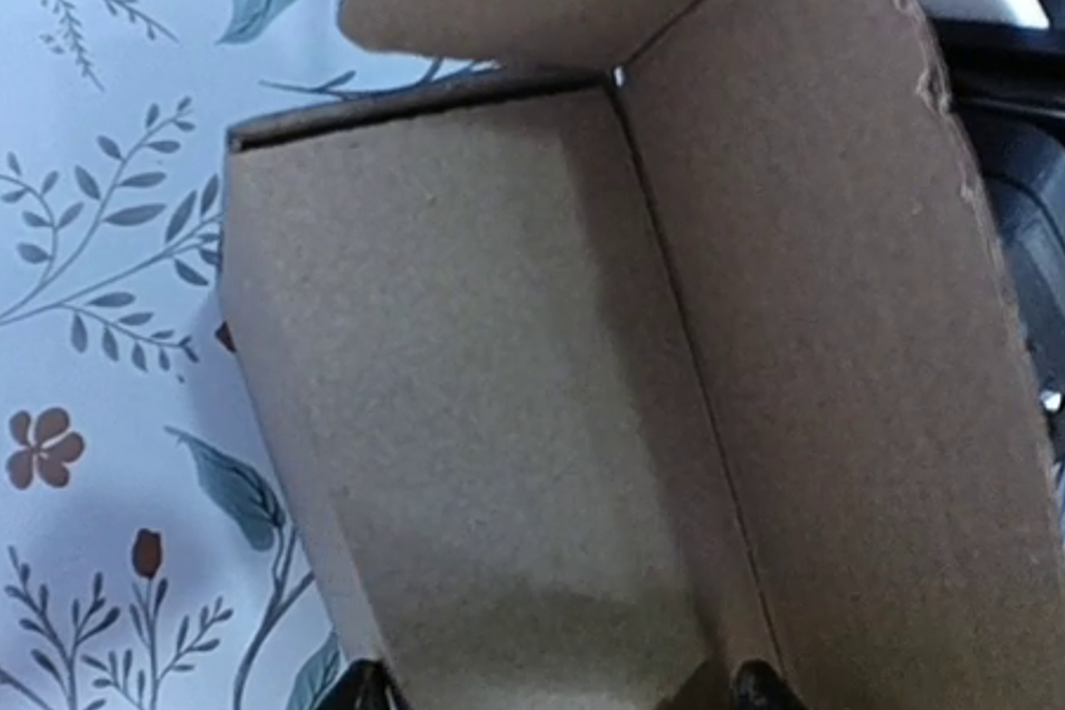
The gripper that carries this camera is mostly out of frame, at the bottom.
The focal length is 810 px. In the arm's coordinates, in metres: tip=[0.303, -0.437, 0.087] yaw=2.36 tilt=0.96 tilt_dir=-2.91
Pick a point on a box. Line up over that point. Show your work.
Box: pixel (626, 326)
Going straight down, the gripper lands at: (562, 705)
Error right in the image ≈ 0.003 m
Error up in the image ≈ 0.048 m
Image right, in the arm's axes = (cos(yaw), sin(yaw)) = (cos(2.36), sin(2.36)) = (-0.710, 0.704)
Image up, in the arm's axes = (-sin(yaw), cos(yaw)) = (-0.704, -0.710)
Move = error right * image right + error up * image up = 0.003 * (-0.710, 0.704) + 0.048 * (-0.704, -0.710) = (-0.036, -0.032) m
Target = tip + move = (0.303, -0.437) + (-0.036, -0.032) = (0.267, -0.469) m
Length of the move = sqrt((-0.036)^2 + (-0.032)^2) = 0.048 m
Lined up to begin with (within 0.02 m)? 0.048 >= 0.02, so no
